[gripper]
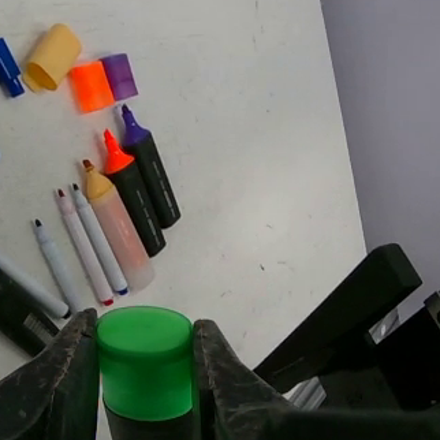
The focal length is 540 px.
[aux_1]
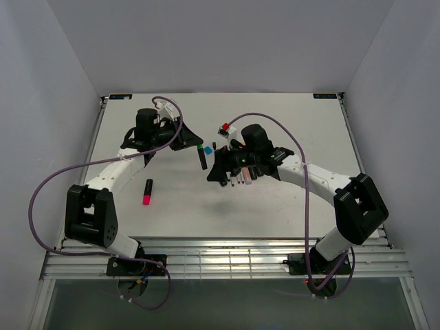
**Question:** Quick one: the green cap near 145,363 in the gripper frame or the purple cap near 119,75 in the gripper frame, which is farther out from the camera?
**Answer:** the purple cap

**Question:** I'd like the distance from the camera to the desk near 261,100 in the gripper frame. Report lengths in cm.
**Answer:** 55.8 centimeters

